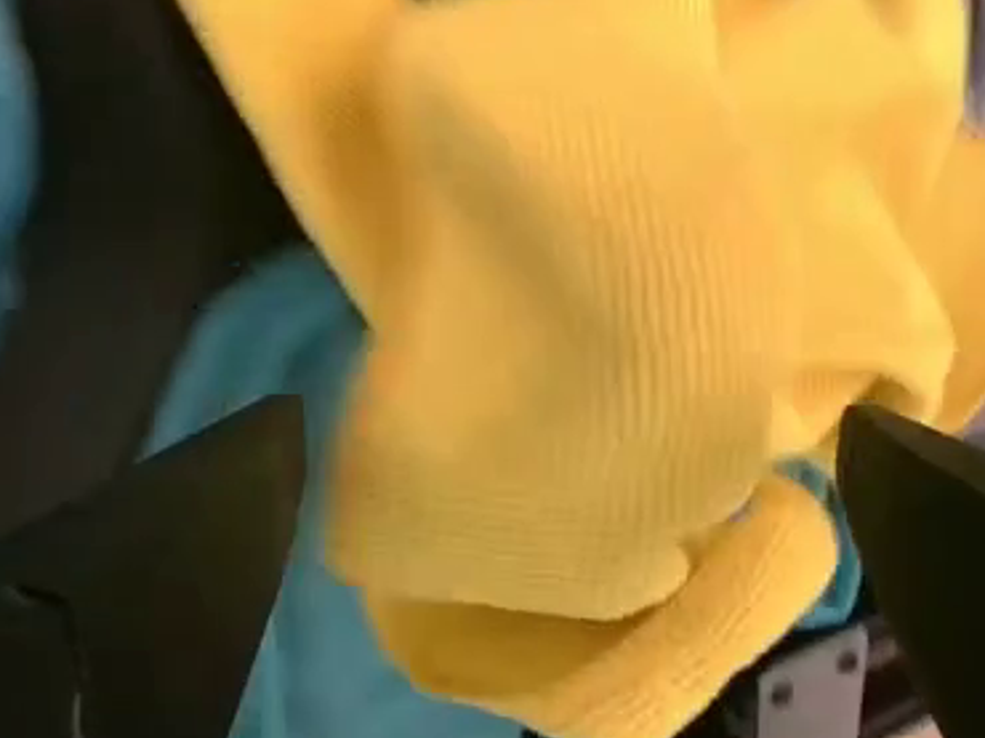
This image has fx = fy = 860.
Q1. what move, relative to the hand itself, reaches the crumpled yellow towel near <629, 227>
Answer in inches. Use signs: + is left and down and forward.
A1. (-0.3, -0.7, 1.0)

